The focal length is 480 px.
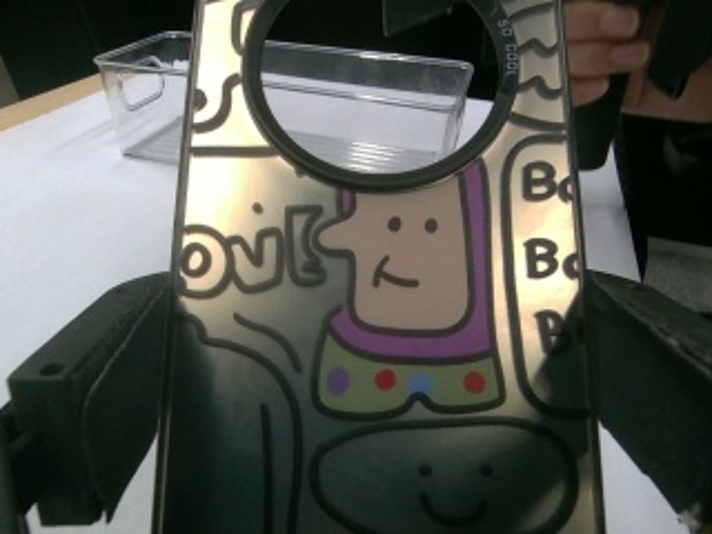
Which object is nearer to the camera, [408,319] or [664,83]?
[408,319]

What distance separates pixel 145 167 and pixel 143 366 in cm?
32.5

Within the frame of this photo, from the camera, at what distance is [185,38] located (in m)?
0.391

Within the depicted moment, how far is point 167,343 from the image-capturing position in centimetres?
8.0

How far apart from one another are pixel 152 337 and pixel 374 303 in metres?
0.037

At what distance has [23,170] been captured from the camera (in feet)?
1.124

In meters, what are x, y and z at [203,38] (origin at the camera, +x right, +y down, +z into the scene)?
(-0.031, -0.046, 0.094)

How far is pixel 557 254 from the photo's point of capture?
0.087 m

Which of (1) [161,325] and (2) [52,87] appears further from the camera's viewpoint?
(2) [52,87]

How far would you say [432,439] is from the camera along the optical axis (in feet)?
0.267

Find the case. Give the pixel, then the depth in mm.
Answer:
[388, 292], 85 mm

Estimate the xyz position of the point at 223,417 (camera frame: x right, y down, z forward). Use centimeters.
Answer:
(-2.2, 2.5, 7.8)

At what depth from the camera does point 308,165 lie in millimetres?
87

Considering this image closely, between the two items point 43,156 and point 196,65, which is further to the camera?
point 43,156

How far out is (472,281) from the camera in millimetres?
86

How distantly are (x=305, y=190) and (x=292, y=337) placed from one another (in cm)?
2.6

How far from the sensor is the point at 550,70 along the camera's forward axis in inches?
3.66
